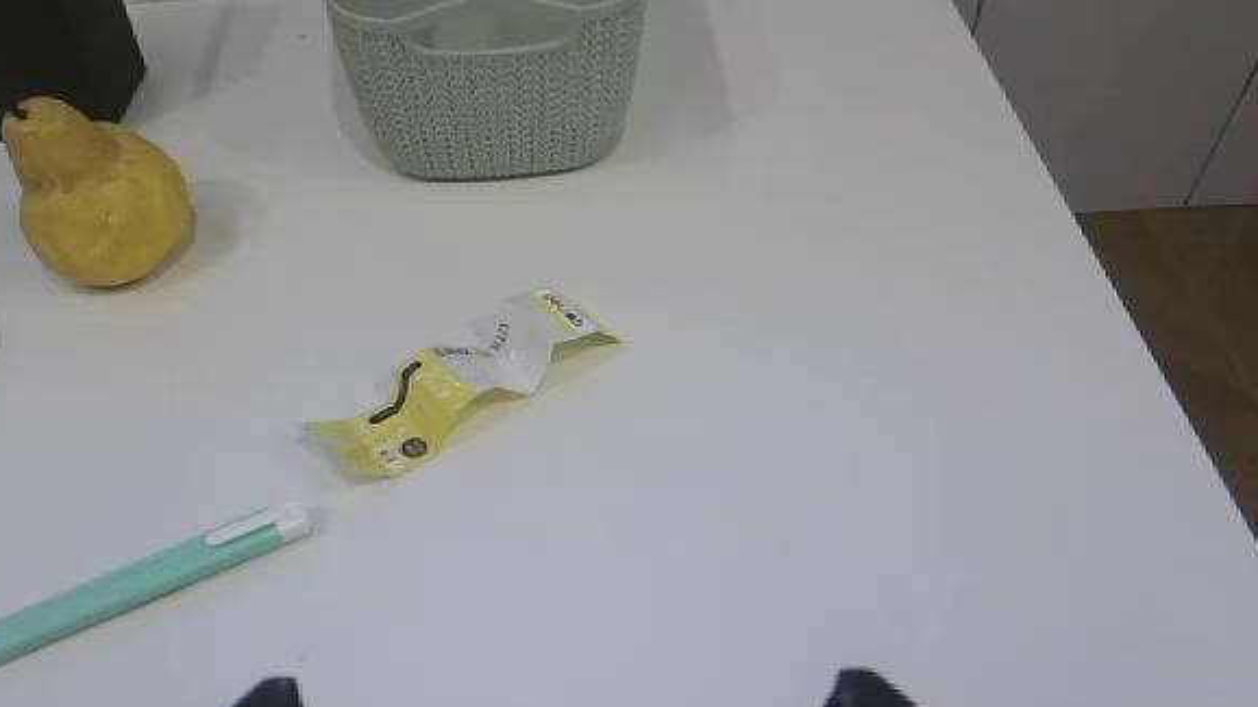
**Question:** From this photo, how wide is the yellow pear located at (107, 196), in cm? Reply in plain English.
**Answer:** Measured across, the yellow pear located at (107, 196) comes to 6.7 centimeters.

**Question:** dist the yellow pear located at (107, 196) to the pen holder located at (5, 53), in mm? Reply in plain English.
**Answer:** Measured in 3D, the distance from the yellow pear located at (107, 196) to the pen holder located at (5, 53) is 145 millimeters.

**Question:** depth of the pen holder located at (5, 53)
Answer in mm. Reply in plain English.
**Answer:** The distance from the camera to the pen holder located at (5, 53) is 538 millimeters.

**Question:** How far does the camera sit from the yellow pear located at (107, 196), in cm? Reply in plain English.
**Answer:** The yellow pear located at (107, 196) lies at roughly 46.2 centimeters from the camera.

